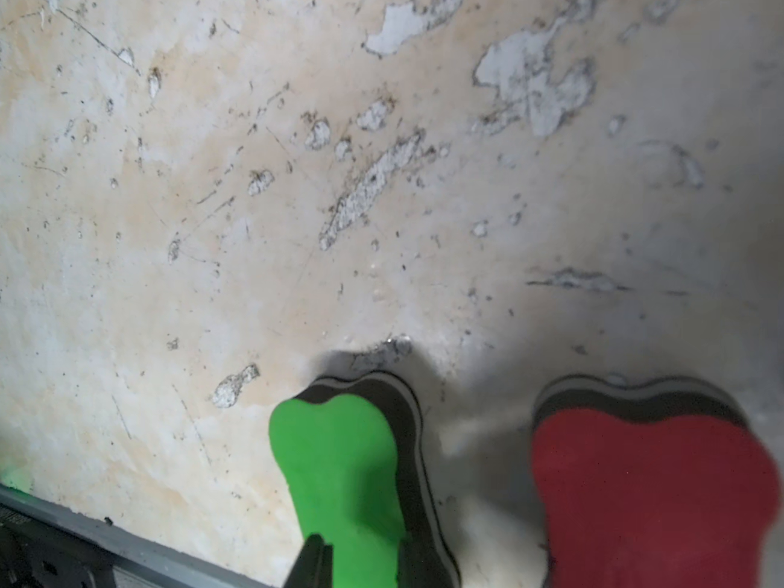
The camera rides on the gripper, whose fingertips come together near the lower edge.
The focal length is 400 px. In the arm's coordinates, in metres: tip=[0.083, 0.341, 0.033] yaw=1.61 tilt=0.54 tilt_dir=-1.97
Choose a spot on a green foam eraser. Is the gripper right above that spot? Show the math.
Green foam eraser: pixel (337, 473)
Going straight down, the gripper lands at: (363, 541)
Offset right in the picture ≈ -0.008 m
Offset up in the picture ≈ 0.014 m
Picture right, in the arm's axes = (cos(yaw), sin(yaw)) = (cos(1.61), sin(1.61)) = (-0.039, 0.999)
Picture up, in the arm's axes = (-sin(yaw), cos(yaw)) = (-0.999, -0.039)
Move = offset right × picture right + offset up × picture up = -0.008 × (-0.039, 0.999) + 0.014 × (-0.999, -0.039) = (-0.014, -0.009) m
New position = tip + move = (0.083, 0.341) + (-0.014, -0.009) = (0.069, 0.332) m
Length of the move = √((-0.014)² + (-0.009)²) = 0.017 m
Lined up (within 0.02 m)? 0.017 < 0.02, so yes
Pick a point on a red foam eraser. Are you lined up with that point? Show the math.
Red foam eraser: pixel (651, 523)
Going straight down, the gripper lands at: (363, 541)
Offset right in the picture ≈ 0.055 m
Offset up in the picture ≈ 0.022 m
Picture right, in the arm's axes = (cos(yaw), sin(yaw)) = (cos(1.61), sin(1.61)) = (-0.039, 0.999)
Picture up, in the arm's axes = (-sin(yaw), cos(yaw)) = (-0.999, -0.039)
Move = offset right × picture right + offset up × picture up = 0.055 × (-0.039, 0.999) + 0.022 × (-0.999, -0.039) = (-0.024, 0.054) m
New position = tip + move = (0.083, 0.341) + (-0.024, 0.054) = (0.059, 0.395) m
Length of the move = √((-0.024)² + 0.054²) = 0.059 m
Lined up (within 0.02 m)? 0.059 ≥ 0.02, so no
